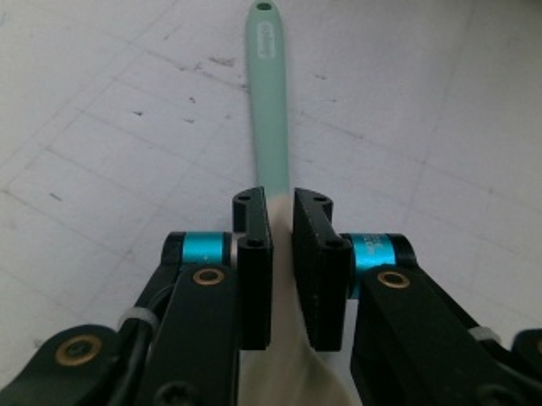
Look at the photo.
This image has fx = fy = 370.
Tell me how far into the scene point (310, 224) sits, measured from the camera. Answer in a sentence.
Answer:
That's 8.4 centimeters.
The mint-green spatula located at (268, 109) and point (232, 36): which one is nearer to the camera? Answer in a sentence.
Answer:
The mint-green spatula located at (268, 109) is in front.
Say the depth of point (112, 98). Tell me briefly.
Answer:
13.7 centimeters.
